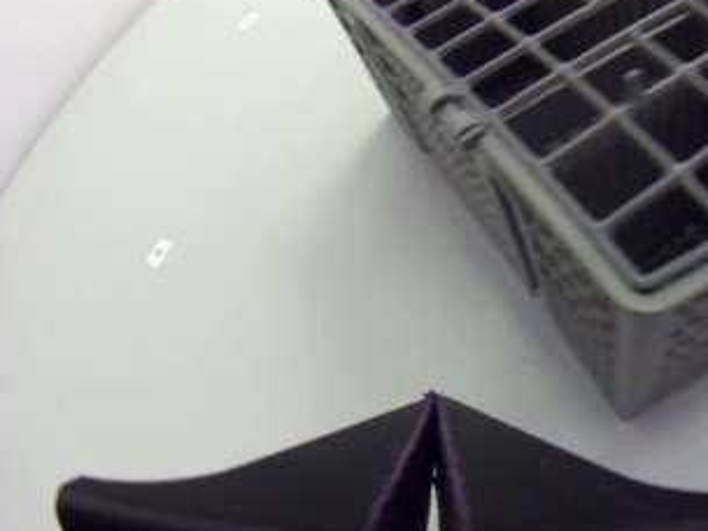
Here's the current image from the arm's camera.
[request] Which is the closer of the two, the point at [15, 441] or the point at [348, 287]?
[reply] the point at [348, 287]
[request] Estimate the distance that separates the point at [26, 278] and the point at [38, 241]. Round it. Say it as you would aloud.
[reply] four centimetres
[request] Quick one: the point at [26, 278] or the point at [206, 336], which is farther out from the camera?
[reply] the point at [26, 278]
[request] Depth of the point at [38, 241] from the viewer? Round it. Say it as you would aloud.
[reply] forty-three centimetres
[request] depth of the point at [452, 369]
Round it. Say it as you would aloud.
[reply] twenty-one centimetres
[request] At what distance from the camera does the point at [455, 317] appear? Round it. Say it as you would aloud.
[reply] twenty-two centimetres
